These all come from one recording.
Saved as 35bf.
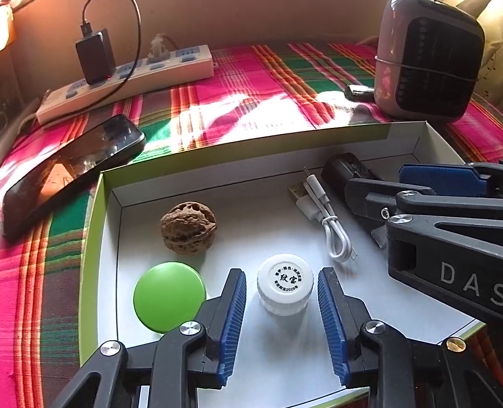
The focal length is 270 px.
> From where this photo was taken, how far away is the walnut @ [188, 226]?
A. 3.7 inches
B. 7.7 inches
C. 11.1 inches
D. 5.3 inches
D
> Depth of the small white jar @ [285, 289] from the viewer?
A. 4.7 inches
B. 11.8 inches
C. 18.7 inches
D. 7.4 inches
A
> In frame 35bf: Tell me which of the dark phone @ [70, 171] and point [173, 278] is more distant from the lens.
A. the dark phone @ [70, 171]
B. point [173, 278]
A
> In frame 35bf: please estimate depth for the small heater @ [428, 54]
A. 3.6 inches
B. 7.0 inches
B
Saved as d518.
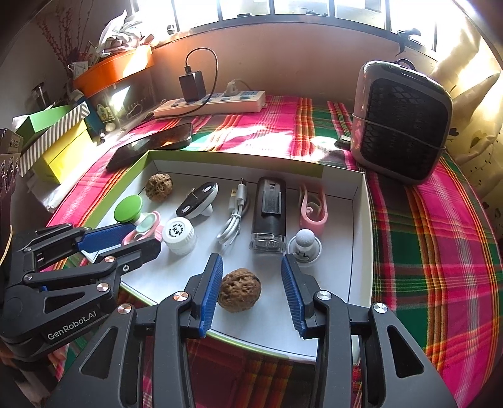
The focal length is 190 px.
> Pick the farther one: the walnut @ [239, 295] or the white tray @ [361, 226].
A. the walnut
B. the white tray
B
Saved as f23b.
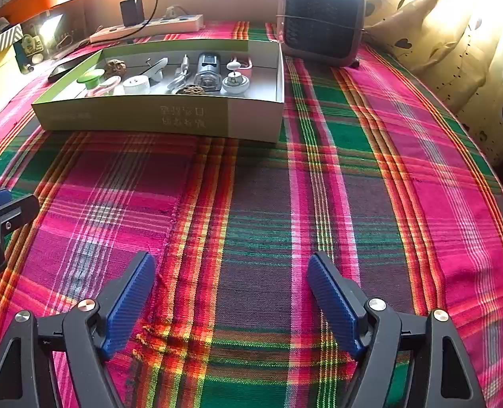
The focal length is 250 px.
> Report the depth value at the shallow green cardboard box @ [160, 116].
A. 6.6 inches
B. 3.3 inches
A
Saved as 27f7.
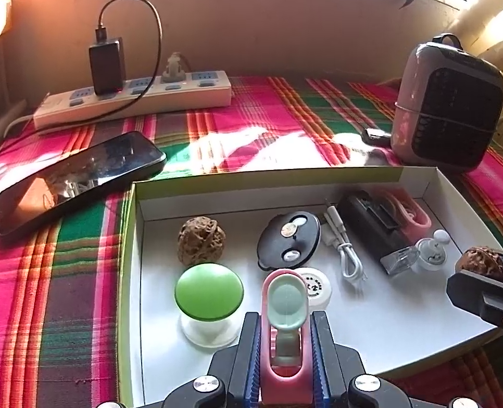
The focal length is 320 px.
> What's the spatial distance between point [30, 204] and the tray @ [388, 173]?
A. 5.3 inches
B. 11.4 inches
B
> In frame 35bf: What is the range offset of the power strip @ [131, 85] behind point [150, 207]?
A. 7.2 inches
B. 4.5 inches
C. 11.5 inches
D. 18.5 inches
B
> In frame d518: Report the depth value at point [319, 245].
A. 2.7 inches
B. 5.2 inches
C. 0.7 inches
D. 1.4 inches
B
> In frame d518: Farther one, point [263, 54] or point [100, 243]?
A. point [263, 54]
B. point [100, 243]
A
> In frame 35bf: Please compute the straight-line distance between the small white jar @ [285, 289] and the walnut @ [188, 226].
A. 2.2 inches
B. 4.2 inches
A
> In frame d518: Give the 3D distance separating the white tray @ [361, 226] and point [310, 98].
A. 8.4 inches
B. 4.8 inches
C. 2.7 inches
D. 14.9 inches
D
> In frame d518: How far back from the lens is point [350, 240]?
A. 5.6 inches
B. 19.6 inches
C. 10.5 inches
A
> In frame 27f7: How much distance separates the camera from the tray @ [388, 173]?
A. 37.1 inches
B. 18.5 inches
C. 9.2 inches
C
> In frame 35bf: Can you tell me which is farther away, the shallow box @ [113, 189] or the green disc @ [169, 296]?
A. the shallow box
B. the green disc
A
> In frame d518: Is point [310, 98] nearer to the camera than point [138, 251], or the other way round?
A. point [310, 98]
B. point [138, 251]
B
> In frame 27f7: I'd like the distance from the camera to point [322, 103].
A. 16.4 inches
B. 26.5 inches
A
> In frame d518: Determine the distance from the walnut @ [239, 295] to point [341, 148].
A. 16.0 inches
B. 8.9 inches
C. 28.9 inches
B
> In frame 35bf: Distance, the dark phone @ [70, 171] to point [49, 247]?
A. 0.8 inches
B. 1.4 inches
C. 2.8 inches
C
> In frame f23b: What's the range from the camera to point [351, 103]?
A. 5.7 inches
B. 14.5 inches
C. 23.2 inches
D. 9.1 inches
D
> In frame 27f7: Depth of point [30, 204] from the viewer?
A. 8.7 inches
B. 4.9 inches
A
